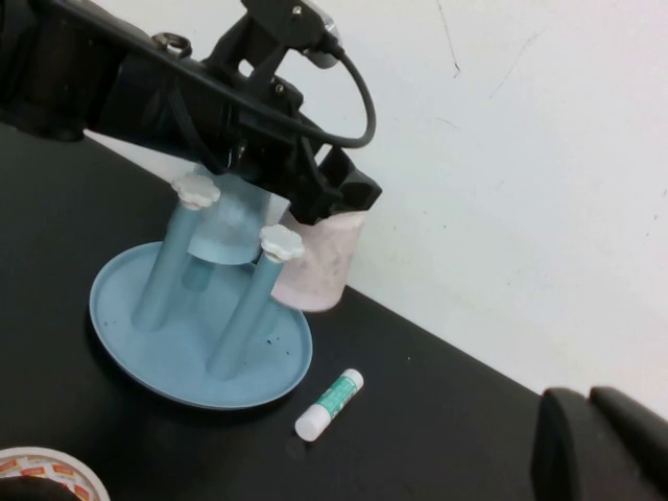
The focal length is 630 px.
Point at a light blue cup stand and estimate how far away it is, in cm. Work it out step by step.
Position in the image: (195, 328)
Endpoints: (109, 261), (303, 375)
Apparent size = √((303 - 109)² + (375 - 261)²) = 225 px
True size ≈ 17.4 cm
Distance = focal length × true size / apparent size = 630 × 17.4 / 225 = 48.7 cm
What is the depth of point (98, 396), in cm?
41.3
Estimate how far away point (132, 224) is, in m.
0.55
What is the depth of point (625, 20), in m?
0.45
